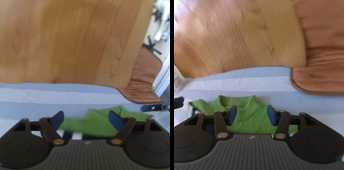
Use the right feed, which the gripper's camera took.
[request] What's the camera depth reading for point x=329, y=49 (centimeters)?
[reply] 21.5 centimeters
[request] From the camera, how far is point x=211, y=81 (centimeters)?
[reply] 39.1 centimeters
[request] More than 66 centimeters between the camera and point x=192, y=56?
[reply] Nope
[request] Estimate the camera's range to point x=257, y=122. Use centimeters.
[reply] 17.3 centimeters
